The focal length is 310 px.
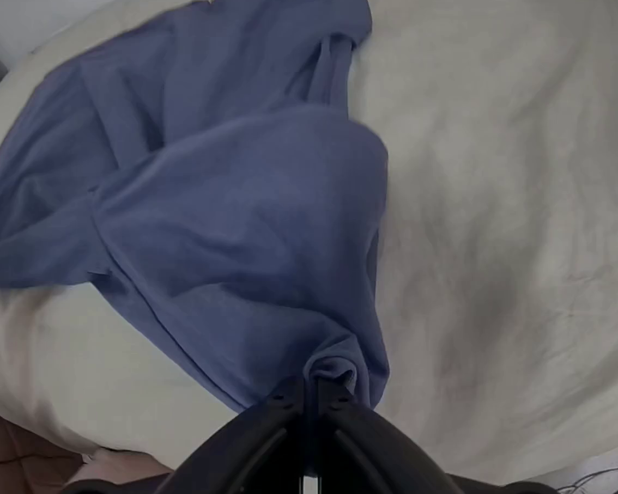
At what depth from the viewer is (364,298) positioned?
13.4 centimetres

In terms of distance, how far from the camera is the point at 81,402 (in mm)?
155

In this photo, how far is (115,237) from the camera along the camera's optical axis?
6.36 inches

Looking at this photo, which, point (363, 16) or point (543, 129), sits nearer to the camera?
point (543, 129)

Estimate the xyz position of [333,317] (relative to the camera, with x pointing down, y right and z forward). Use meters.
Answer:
(0.031, 0.011, 0.132)

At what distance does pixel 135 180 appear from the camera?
0.163 m

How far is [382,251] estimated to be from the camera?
0.518 ft

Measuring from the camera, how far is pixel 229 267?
15.0cm

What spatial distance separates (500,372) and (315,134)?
15.0cm

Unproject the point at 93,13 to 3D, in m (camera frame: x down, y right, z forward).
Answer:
(-0.778, -0.726, 0.668)

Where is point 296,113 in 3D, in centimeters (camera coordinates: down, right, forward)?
(-7.1, -0.7, 15.5)

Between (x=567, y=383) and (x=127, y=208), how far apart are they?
0.262 m

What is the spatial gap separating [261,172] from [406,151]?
9.2 cm

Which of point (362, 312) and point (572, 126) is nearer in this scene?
point (362, 312)

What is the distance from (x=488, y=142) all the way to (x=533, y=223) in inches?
2.44

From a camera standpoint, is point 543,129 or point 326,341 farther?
point 543,129

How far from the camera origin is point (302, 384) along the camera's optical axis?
10.1cm

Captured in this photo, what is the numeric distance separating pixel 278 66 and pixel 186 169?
0.438 feet

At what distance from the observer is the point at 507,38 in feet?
0.696

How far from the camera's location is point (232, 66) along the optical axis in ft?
0.778

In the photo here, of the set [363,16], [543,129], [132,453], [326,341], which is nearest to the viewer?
[326,341]

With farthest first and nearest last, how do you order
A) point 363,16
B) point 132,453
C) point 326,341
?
point 363,16
point 132,453
point 326,341

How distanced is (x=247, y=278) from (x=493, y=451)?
150mm
